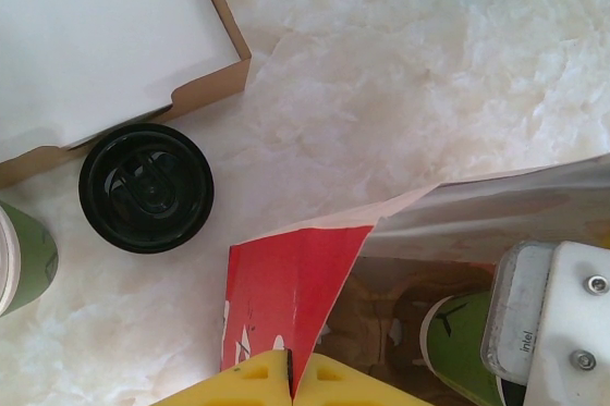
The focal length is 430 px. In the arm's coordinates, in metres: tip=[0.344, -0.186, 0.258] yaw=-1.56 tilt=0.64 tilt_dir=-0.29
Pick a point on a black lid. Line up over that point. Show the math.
Black lid: pixel (146, 177)
Where the gripper would land: (225, 309)
Offset right in the image: about -0.060 m
Offset up in the image: about 0.095 m
Image right, in the arm's axes = (cos(yaw), sin(yaw)) = (cos(-1.56), sin(-1.56)) = (0.011, -1.000)
Image up, in the arm's axes = (-sin(yaw), cos(yaw)) = (1.000, 0.011)
Move = offset right * image right + offset up * image up = -0.060 * (0.011, -1.000) + 0.095 * (1.000, 0.011) = (0.094, 0.061) m
Target = tip + move = (0.344, -0.186) + (0.094, 0.061) = (0.438, -0.125) m
Length of the move = sqrt(0.094^2 + 0.061^2) = 0.112 m
Lined up before the move (within 0.02 m)? 0.112 >= 0.02, so no
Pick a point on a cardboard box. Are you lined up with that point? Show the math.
Cardboard box: pixel (218, 85)
Where the gripper would land: (225, 309)
Offset right in the image: about -0.011 m
Offset up in the image: about 0.163 m
Image right, in the arm's axes = (cos(yaw), sin(yaw)) = (cos(-1.56), sin(-1.56)) = (0.011, -1.000)
Image up, in the arm's axes = (-sin(yaw), cos(yaw)) = (1.000, 0.011)
Move = offset right * image right + offset up * image up = -0.011 * (0.011, -1.000) + 0.163 * (1.000, 0.011) = (0.163, 0.013) m
Target = tip + move = (0.344, -0.186) + (0.163, 0.013) = (0.507, -0.173) m
Length of the move = sqrt(0.163^2 + 0.013^2) = 0.164 m
Lined up (within 0.02 m)? 0.164 >= 0.02, so no
